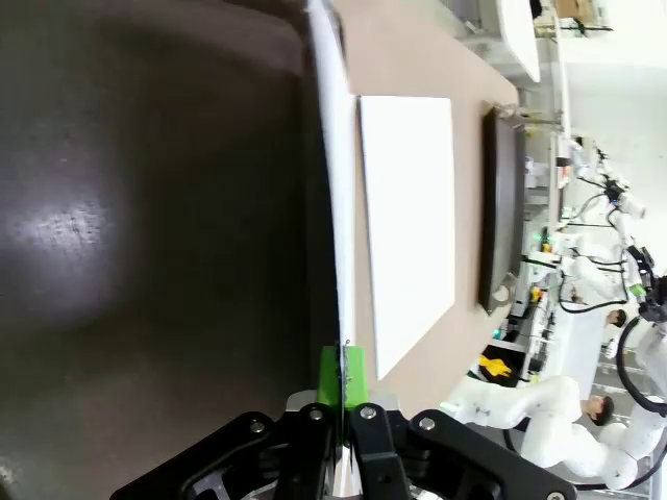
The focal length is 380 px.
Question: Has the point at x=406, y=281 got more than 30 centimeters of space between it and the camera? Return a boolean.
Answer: True

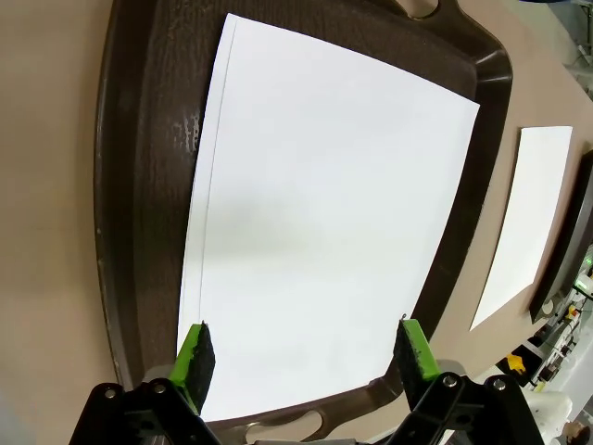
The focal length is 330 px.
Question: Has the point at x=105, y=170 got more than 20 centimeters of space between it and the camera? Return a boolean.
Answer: False

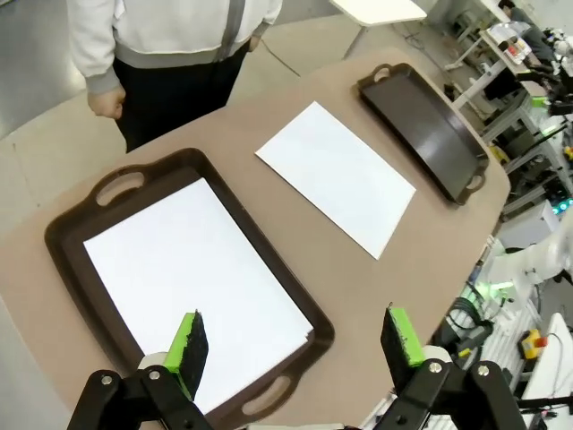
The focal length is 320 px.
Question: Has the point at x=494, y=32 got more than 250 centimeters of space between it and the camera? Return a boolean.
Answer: False

